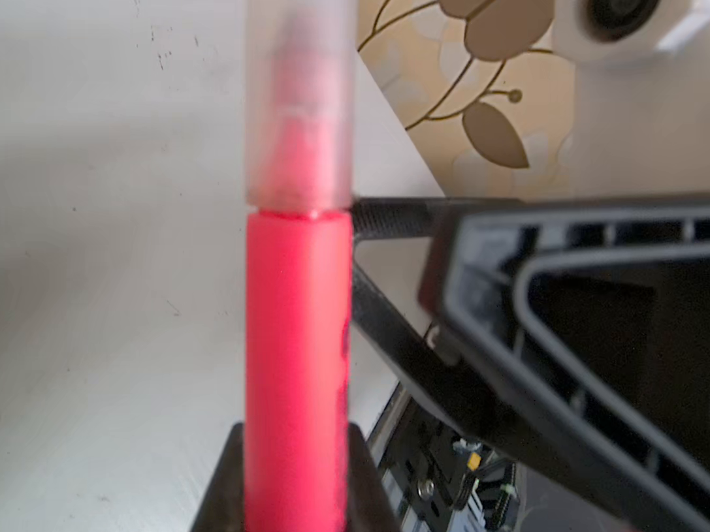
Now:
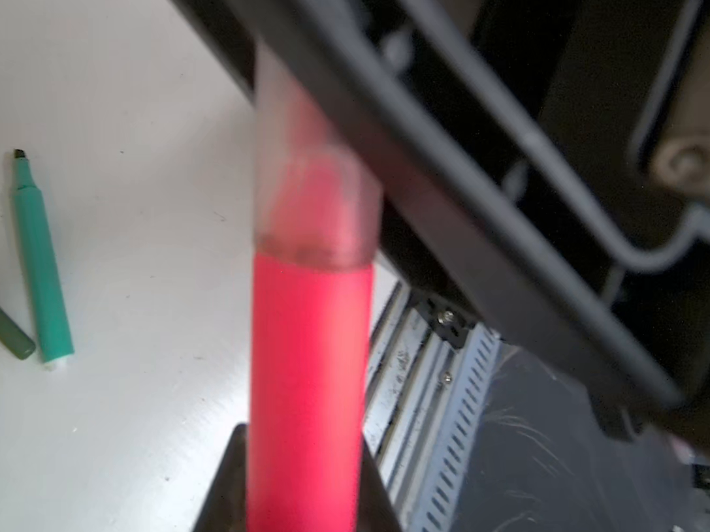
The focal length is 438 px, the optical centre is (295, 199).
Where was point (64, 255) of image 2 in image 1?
out of view
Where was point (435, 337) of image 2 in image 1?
[411, 512]
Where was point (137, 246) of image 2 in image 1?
[60, 326]
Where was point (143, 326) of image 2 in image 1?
[37, 438]
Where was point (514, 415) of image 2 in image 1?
out of view
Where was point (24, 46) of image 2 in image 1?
out of view
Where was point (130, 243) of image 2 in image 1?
[52, 320]
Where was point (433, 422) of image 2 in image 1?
out of view
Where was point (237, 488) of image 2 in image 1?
on the gripper
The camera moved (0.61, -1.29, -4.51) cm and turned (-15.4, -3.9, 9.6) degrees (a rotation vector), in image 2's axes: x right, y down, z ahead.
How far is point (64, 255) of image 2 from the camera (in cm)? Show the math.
Match in image 1: out of view, so can't triangulate
Depth ≈ 26.1 cm
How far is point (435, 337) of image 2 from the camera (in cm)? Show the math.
Match in image 1: (411, 512)
Lens distortion: small, but non-square pixels can throw off triangulation
Depth ≈ 39.8 cm
